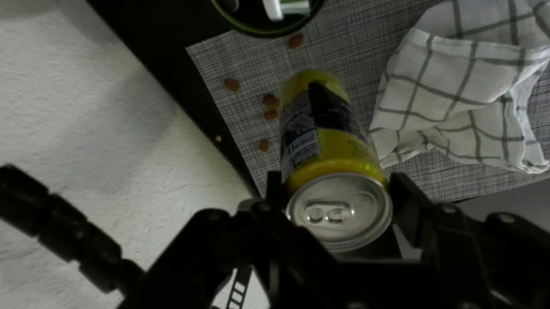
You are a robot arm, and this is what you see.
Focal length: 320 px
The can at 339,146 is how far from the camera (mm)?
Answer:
The estimated depth of the can at 339,146 from the camera is 152 millimetres.
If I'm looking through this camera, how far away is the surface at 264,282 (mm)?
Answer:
Relative to the camera, the surface at 264,282 sits at a depth of 115 millimetres.
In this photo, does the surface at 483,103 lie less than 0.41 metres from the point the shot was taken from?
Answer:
Yes
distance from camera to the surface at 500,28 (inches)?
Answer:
In this image, the depth of the surface at 500,28 is roughly 10.3 inches.
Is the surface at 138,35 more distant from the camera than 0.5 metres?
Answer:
No
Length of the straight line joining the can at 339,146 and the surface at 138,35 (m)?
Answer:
The Euclidean distance from the can at 339,146 to the surface at 138,35 measures 0.286 metres.
